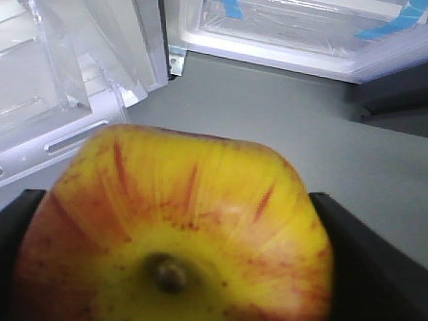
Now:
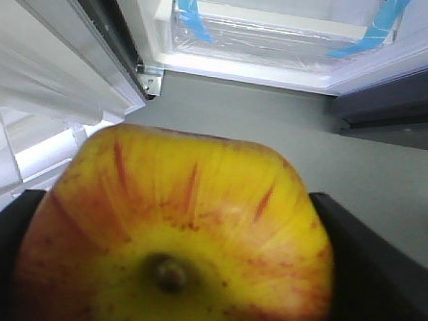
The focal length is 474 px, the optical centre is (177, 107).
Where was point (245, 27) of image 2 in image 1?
[279, 1]
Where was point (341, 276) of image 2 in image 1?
on the gripper
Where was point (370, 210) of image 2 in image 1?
[386, 200]
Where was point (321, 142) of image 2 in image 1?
[340, 130]
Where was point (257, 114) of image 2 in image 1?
[277, 99]
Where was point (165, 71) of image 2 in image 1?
[188, 52]
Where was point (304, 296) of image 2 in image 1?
moved
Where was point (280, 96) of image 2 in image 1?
[301, 82]
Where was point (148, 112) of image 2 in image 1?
[170, 91]
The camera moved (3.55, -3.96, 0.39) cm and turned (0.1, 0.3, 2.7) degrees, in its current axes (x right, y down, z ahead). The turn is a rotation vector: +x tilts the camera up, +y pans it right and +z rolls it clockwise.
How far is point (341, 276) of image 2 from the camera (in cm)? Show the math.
Match in image 1: it moves with the camera, so can't triangulate
Depth by eye ≈ 9.7 cm
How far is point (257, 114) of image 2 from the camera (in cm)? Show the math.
Match in image 1: (277, 99)
Lens distortion: small
With the camera's turn undone = (277, 99) rotated by (-0.1, -0.3, -2.7) degrees = (274, 95)
Shift in y = 95 - 114 = -19 px
Pixels from centre = 95 - 107 = -12 px
Depth = (focal length · move down - pixels from centre · move ahead) / shift = (474 · (-3.96) - (-12) · 0.39) / (-19) = (-1877.04 - (-4.68)) / (-19) = -1872.36 / (-19) = 98.5 cm
